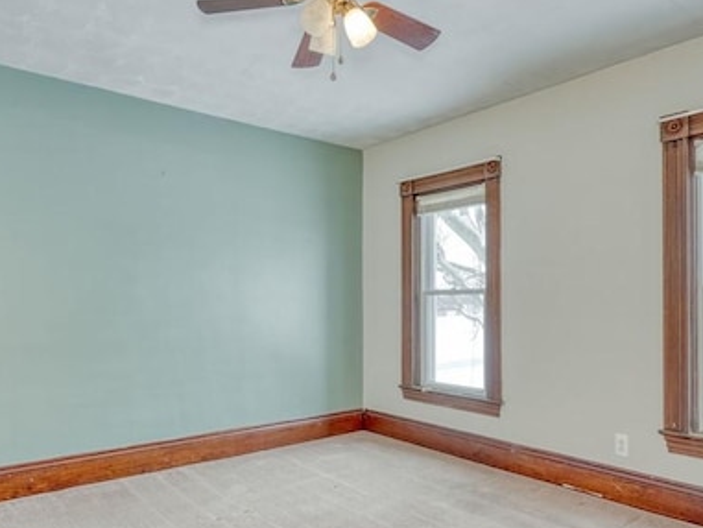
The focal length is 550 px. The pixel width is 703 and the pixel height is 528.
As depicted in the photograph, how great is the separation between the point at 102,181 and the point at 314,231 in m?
1.74

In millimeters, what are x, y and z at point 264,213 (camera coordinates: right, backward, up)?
(-697, -4511, 400)

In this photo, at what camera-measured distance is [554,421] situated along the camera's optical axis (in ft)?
11.4

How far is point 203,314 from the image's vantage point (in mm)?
4115

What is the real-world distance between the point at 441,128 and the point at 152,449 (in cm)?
322

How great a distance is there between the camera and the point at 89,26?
9.52ft

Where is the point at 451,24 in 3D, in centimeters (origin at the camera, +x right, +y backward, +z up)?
(51, -285, 119)

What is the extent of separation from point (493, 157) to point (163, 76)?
7.41 feet

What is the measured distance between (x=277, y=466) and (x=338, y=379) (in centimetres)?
115

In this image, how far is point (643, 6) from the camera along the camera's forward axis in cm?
266

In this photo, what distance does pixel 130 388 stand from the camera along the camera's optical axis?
147 inches

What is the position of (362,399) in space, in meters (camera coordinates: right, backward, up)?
(0.11, -5.00, -1.26)

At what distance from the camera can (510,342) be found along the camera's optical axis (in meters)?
3.77

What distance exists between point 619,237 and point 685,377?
2.85ft

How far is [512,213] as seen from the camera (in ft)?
12.5

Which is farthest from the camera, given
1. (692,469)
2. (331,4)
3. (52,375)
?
(52,375)

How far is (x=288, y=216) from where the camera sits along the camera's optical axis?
465 centimetres

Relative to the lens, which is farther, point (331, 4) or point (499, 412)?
point (499, 412)

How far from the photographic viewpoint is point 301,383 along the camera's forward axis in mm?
4601

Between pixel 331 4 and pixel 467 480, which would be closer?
pixel 331 4

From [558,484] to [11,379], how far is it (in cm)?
341

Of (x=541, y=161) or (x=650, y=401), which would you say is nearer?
(x=650, y=401)

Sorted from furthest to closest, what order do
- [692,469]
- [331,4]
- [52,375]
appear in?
[52,375]
[692,469]
[331,4]
